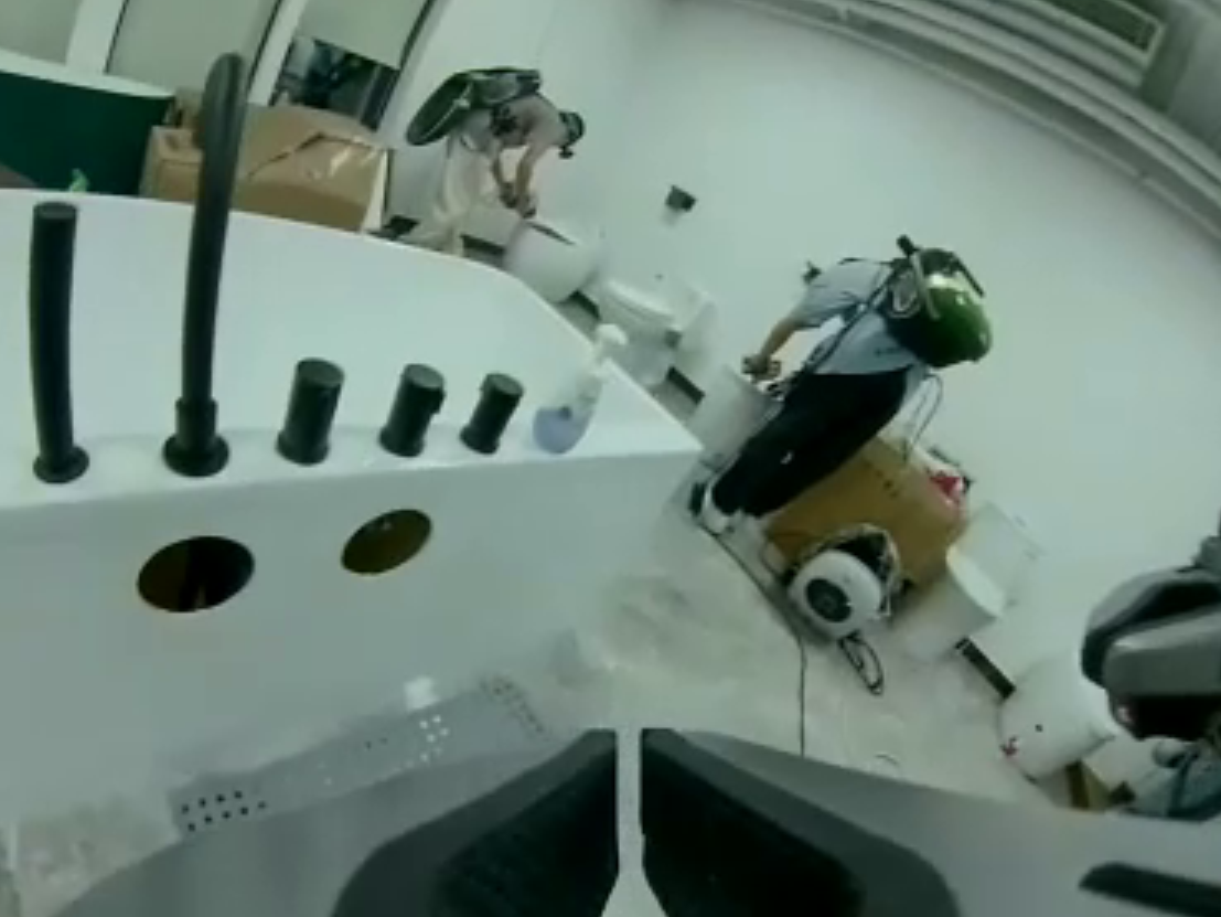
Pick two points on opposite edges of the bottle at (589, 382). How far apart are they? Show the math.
Actual size ≈ 16.4 cm
Endpoints: (543, 447), (624, 335)
Size in the image = √((624 - 543)² + (447 - 335)²) = 138 px
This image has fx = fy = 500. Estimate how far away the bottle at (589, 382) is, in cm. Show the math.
Depth = focal length × actual size / size in the image = 500 × 16.4 / 138 = 59.4 cm
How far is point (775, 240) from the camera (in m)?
2.716
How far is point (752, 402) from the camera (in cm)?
226.5
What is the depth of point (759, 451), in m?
1.791
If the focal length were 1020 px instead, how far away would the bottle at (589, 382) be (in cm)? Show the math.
Depth = focal length × actual size / size in the image = 1020 × 16.4 / 138 = 121.2 cm
